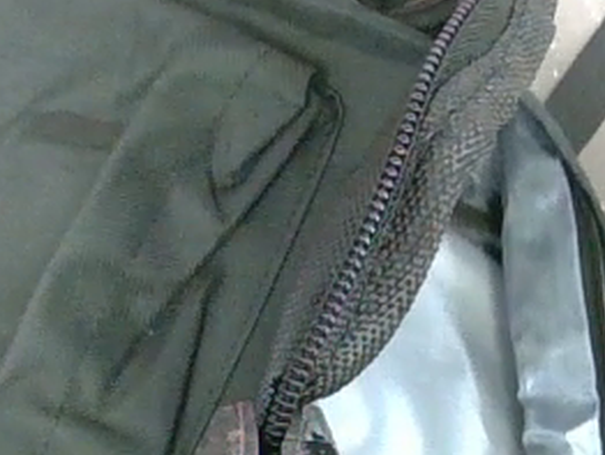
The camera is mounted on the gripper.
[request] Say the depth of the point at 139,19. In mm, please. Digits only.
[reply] 319
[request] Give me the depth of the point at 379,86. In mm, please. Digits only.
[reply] 339
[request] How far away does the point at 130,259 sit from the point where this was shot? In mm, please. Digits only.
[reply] 304
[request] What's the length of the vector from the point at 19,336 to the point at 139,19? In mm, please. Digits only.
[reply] 117
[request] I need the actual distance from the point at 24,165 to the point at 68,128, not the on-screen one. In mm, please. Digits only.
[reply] 20
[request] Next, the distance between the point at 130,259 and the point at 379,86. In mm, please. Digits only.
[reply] 112
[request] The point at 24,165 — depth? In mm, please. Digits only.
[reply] 312
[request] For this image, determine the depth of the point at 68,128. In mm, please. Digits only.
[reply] 313
